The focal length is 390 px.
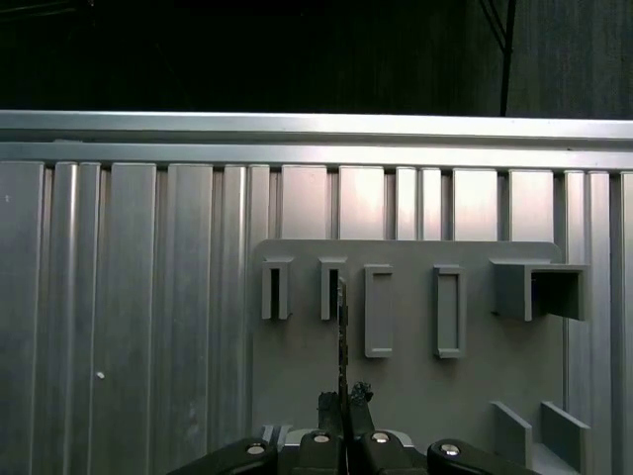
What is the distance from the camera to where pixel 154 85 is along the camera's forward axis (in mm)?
1088

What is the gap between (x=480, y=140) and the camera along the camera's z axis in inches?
10.73

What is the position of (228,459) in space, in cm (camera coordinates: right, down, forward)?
(-2.2, 5.6, 10.0)

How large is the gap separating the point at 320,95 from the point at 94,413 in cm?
99.3

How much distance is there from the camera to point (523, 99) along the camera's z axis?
1.10 meters

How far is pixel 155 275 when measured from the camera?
266 mm

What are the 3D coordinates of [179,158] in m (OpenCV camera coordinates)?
(-0.093, -0.058, 0.269)

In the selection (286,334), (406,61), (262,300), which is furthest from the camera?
(406,61)

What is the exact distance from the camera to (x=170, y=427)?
0.866 ft

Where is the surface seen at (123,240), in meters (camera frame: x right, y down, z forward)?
(-0.131, -0.001, 0.267)

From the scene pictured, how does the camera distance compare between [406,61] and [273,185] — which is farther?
[406,61]

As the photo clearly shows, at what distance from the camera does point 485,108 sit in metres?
1.09

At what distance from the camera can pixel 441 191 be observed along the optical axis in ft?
0.90

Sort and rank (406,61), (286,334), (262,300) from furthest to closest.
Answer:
1. (406,61)
2. (286,334)
3. (262,300)

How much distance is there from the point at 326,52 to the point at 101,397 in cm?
106.3

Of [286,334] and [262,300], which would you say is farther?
[286,334]

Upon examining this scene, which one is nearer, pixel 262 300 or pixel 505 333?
pixel 262 300

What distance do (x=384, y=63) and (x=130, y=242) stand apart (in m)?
1.02

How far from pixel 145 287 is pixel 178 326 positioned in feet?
0.11

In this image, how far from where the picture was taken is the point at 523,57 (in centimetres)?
110.9

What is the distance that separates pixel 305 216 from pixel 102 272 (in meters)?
0.14

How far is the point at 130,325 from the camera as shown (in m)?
0.27

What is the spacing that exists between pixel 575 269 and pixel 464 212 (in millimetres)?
75
